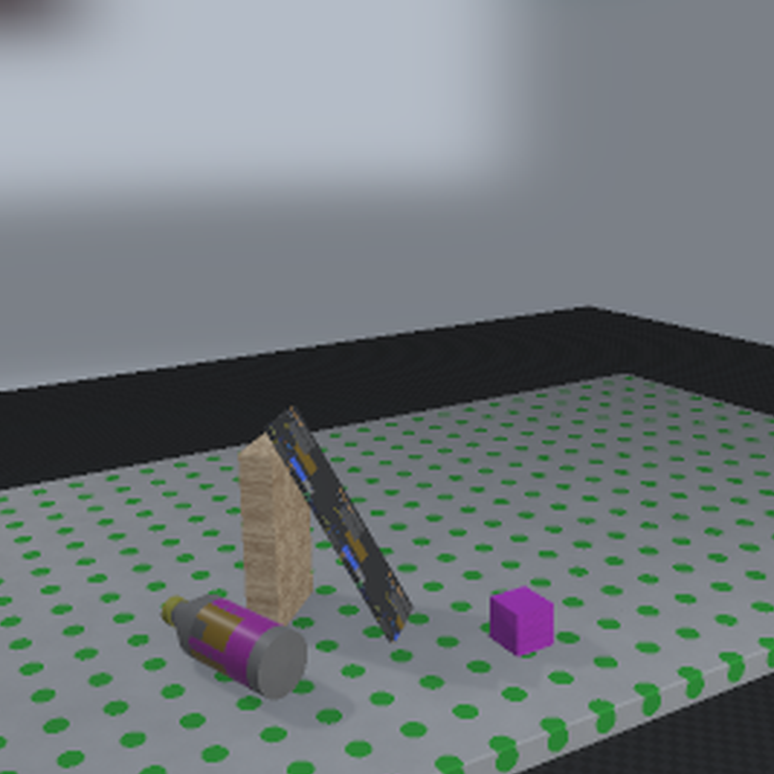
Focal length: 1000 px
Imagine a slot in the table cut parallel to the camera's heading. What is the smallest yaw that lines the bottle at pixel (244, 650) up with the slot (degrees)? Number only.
50
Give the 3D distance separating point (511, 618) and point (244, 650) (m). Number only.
0.27
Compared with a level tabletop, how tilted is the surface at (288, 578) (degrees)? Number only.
90
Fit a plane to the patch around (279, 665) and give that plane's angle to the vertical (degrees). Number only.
1
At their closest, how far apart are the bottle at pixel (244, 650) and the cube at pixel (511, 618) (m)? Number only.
0.20
